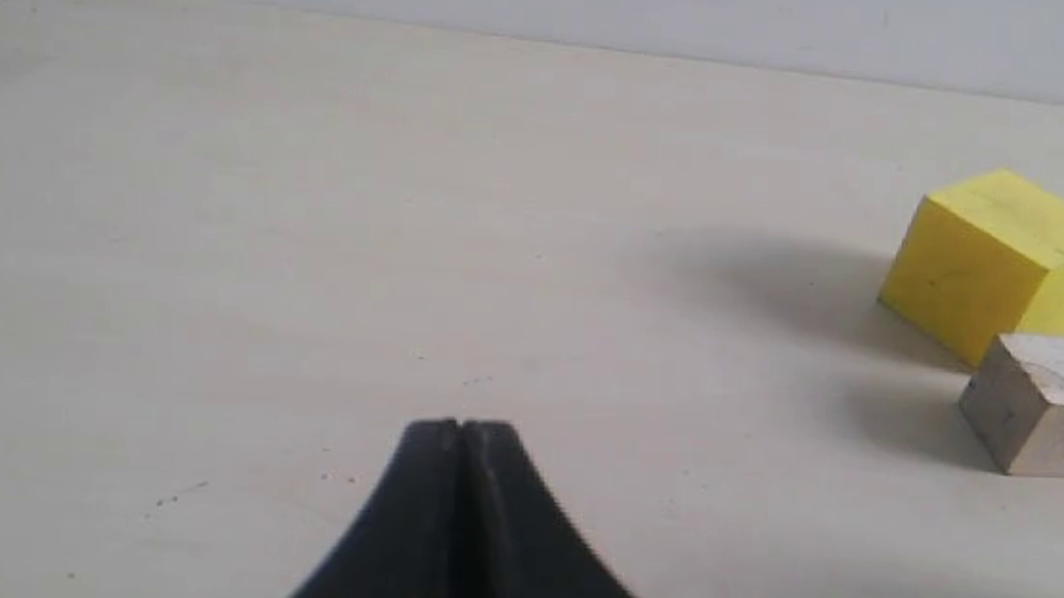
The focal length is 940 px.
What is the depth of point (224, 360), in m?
0.379
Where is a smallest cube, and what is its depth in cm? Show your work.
Position in the image: (1026, 404)
Edge pixels: (1016, 333), (1016, 474)
Size in the image = 474 - 333 = 141 px
Real size: about 5.4 cm
Depth = focal length * real size / size in the image = 940 * 5.4 / 141 = 36.0 cm
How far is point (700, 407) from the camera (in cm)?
38.0
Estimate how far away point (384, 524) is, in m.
0.089
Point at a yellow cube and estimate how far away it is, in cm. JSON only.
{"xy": [982, 270], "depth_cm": 39.8}
